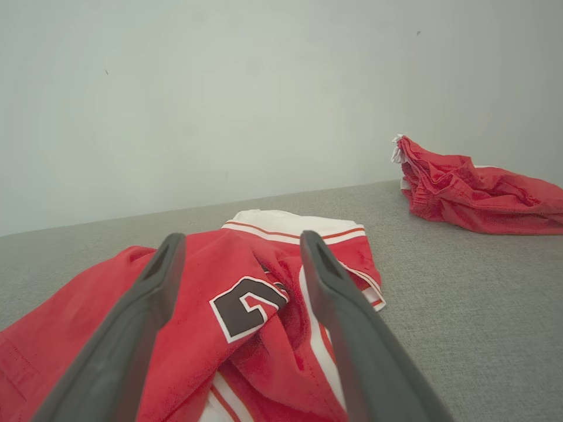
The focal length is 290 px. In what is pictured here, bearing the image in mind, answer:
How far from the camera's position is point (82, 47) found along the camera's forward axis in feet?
1.725

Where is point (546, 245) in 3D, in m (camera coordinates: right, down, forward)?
(0.243, 0.032, 0.274)

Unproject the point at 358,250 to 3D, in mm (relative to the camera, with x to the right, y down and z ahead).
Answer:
(72, 37, 276)

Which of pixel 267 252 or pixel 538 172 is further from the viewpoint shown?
pixel 538 172

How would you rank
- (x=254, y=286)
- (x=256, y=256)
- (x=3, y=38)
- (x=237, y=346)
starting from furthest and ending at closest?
(x=3, y=38)
(x=256, y=256)
(x=254, y=286)
(x=237, y=346)

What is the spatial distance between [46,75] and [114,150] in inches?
7.54

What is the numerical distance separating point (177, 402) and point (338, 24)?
1.919 ft

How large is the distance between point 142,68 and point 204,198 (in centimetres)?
28.0

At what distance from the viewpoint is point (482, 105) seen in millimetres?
565

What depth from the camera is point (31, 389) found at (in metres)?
0.182

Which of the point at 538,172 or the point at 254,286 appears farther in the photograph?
the point at 538,172

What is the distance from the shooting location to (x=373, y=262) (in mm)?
265

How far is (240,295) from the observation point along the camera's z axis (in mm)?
193

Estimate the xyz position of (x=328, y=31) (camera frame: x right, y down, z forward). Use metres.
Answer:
(0.080, -0.309, 0.521)

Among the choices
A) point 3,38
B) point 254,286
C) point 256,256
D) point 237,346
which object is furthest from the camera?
point 3,38

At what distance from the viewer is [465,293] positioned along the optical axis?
0.231 metres

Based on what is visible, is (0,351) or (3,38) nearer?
(0,351)

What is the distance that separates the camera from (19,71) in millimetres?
541

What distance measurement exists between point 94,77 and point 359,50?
506 millimetres

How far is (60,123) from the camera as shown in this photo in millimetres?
580

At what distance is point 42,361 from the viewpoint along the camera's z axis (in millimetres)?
202

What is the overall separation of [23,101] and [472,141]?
922mm

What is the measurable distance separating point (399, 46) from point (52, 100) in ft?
2.244
